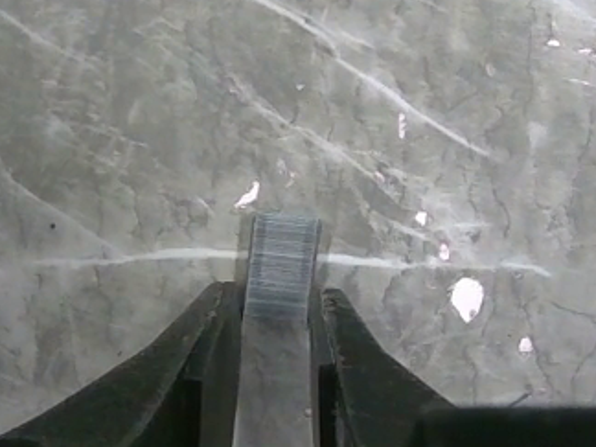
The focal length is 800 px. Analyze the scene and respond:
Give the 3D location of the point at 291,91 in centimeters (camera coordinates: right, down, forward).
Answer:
(-0.1, -2.4, 14.7)

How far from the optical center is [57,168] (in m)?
0.15

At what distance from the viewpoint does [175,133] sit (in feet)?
0.49

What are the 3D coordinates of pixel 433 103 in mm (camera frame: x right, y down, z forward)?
(25, -22, 147)

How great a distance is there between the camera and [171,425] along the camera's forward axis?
84 millimetres

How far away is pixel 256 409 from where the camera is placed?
0.529 feet

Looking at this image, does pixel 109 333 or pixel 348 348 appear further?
pixel 109 333

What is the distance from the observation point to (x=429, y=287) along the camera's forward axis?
15.5 cm

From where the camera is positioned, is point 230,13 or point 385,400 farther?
point 230,13

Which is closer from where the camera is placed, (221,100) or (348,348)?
(348,348)

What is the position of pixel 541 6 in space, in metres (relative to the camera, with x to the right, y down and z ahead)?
(0.044, -0.039, 0.142)

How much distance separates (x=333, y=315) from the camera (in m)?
0.12

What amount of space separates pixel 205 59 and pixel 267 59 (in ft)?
0.04

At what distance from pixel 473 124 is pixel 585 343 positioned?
49mm

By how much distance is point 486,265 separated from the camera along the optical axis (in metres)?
0.15

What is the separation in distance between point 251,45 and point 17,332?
7.3 cm

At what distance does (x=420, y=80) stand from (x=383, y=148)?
0.56 inches

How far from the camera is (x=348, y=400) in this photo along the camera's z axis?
0.290 feet

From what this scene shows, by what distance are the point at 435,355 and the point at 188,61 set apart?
7.4 cm

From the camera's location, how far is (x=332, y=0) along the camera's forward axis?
14.3 cm
